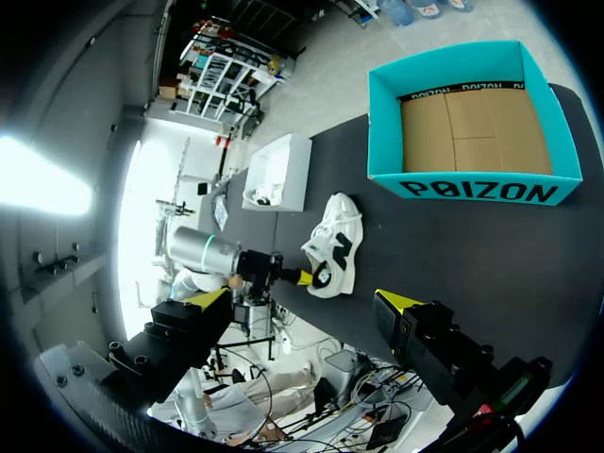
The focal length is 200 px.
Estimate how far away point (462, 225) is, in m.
0.316
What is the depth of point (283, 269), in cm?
49.0
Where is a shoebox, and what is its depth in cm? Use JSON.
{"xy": [437, 134], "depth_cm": 36.1}
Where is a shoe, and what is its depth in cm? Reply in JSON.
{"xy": [336, 238], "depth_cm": 50.4}
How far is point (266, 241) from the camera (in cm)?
94.1
